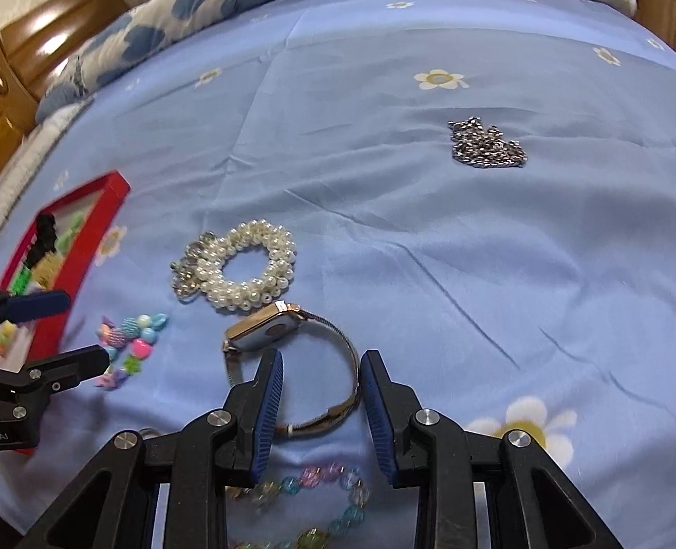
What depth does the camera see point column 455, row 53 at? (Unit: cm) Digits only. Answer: 26.1
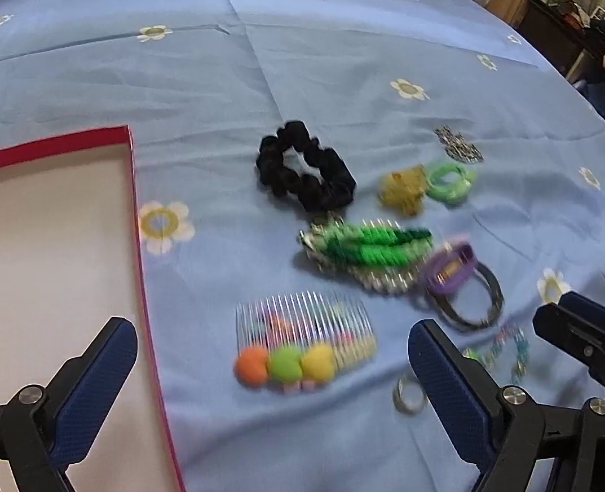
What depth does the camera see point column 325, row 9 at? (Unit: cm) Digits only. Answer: 48.0
